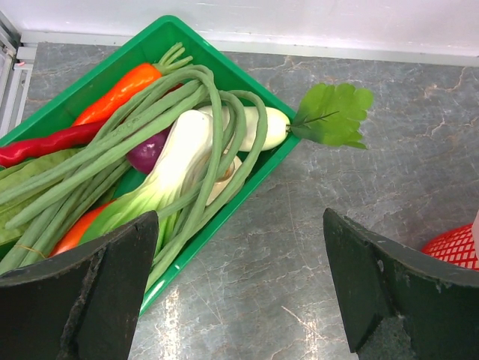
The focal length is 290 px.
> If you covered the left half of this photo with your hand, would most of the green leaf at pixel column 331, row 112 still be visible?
yes
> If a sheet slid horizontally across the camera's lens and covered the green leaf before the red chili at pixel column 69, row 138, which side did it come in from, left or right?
right
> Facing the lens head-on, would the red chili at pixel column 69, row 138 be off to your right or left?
right
